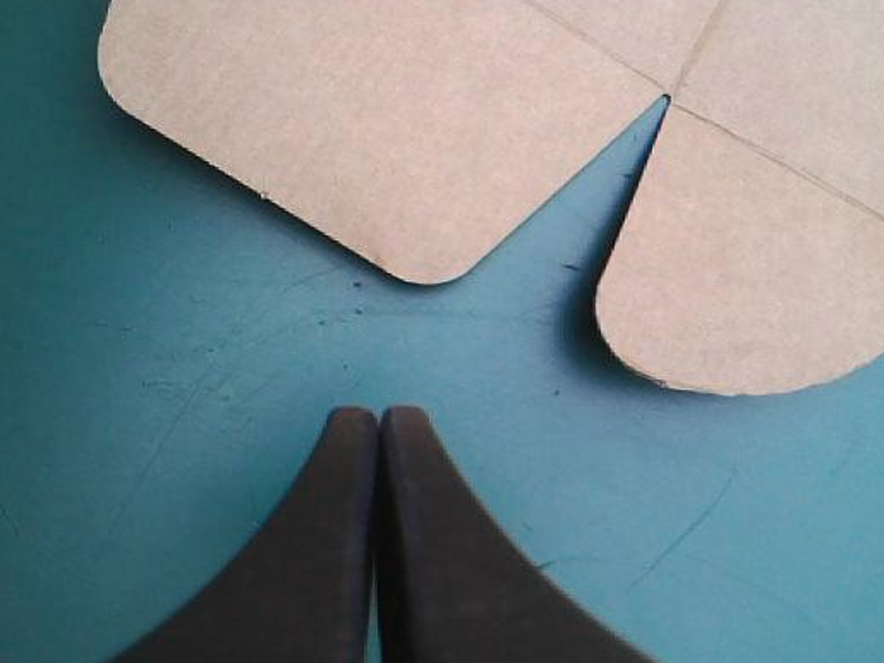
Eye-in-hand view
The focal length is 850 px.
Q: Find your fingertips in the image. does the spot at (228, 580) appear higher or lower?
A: Lower
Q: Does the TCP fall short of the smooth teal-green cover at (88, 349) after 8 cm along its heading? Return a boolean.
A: True
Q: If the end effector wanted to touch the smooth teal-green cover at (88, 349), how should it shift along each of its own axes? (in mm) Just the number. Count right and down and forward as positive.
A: [-85, 45, 122]
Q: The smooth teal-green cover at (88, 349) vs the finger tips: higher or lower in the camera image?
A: Higher
